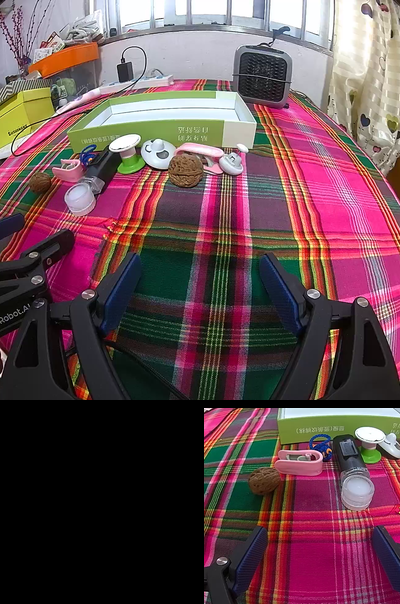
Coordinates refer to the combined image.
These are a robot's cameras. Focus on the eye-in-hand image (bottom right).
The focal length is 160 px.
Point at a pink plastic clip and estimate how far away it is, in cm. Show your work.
Location: (300, 462)
Edges: (275, 462), (322, 462)
Size in pixels = 322 − 275 = 47 px
Physical size ≈ 4.7 cm
Distance = focal length × physical size / size in pixels = 160 × 4.7 / 47 = 16.0 cm
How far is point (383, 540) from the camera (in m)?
0.092
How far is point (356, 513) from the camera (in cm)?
13.2
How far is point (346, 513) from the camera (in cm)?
13.2
